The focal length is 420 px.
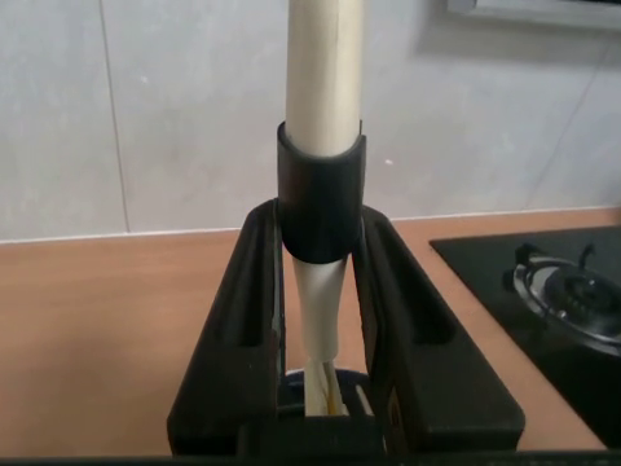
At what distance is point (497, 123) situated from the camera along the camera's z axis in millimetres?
694

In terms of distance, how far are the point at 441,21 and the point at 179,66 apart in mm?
344

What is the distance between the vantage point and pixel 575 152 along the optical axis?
0.780 metres

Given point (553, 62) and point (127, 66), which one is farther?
point (553, 62)

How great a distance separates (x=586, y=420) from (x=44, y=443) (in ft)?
1.796

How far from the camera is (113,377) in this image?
0.432 m

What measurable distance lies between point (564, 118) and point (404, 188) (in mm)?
282

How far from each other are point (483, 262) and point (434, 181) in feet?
0.537

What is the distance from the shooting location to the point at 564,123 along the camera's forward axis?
2.394ft

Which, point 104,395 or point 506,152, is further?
point 506,152

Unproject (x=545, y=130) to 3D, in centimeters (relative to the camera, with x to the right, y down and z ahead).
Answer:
(39.1, -17.2, 72.7)

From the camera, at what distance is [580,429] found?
1.498 feet

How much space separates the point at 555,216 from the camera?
0.840 meters

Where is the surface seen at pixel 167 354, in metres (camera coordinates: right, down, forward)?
(-0.163, 0.137, 0.469)

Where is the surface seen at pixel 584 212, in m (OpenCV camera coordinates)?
(0.542, -0.040, 0.867)

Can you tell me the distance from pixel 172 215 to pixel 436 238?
0.435 meters

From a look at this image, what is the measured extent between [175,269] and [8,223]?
0.810 feet

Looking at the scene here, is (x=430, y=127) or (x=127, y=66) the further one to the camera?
(x=430, y=127)

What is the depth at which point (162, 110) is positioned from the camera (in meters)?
0.550

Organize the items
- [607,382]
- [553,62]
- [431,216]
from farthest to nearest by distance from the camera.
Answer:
[431,216]
[553,62]
[607,382]

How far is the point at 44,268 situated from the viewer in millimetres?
533

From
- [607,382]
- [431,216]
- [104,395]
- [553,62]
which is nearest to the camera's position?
[104,395]

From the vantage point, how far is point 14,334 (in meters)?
0.446
